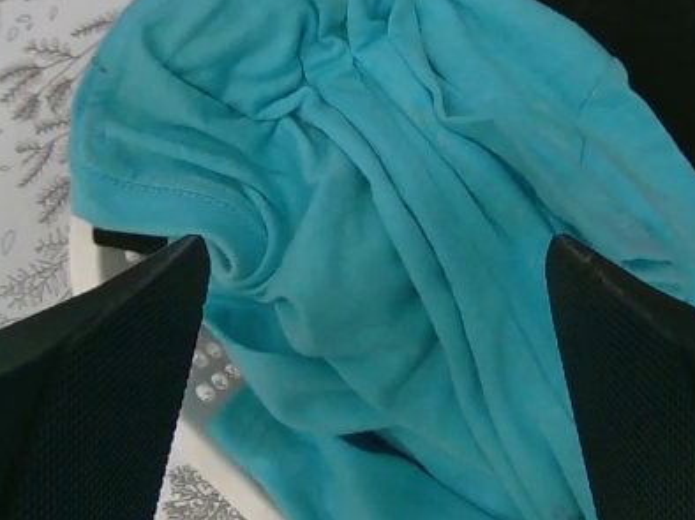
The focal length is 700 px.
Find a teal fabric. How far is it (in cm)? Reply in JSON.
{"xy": [378, 129], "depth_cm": 21.2}
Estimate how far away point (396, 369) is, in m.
0.20
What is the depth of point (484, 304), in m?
0.20
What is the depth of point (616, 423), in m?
0.11
